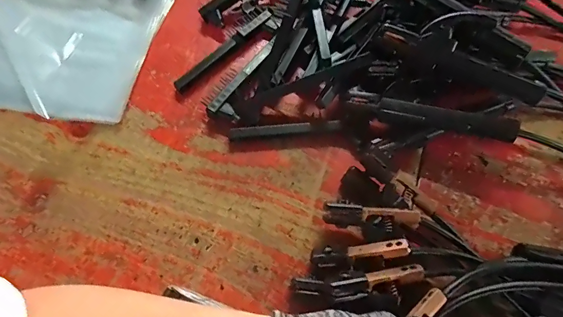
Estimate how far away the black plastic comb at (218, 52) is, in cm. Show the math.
Opposite edges: (176, 89), (269, 12)
Real span ≈ 17.0 cm
Apparent span = √((269 - 176)² + (89 - 12)²) = 121 px
Focal length ≈ 370 px
Depth = focal length × real span / apparent span = 370 × 17.0 / 121 = 52.0 cm
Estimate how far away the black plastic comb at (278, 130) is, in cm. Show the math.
Opposite edges: (228, 134), (342, 125)
Real span ≈ 14.8 cm
Apparent span = √((342 - 228)² + (134 - 125)²) = 114 px
Depth = focal length × real span / apparent span = 370 × 14.8 / 114 = 48.0 cm
